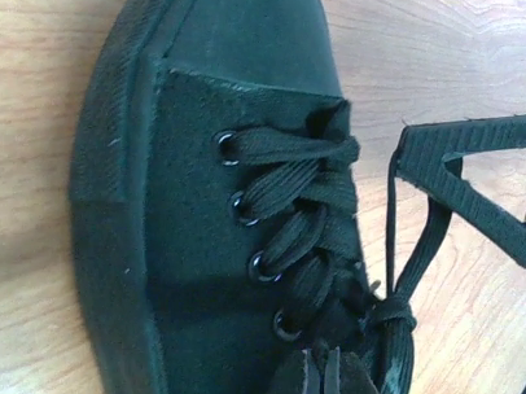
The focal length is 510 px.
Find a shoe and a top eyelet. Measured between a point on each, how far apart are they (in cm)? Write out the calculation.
Shoe: at (218, 262), depth ~ 13.1 cm
Top eyelet: at (222, 139), depth ~ 13.2 cm
Difference across the image ~ 3.2 cm
Depth difference = 13.2 - 13.1 = 0.1 cm
Distance = sqrt(difference across the image**2 + depth difference**2) = sqrt(3.2**2 + 0.1**2) = 3.2 cm
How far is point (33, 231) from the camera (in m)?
0.13
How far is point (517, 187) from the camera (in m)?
0.43
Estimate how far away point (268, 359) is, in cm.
13.5
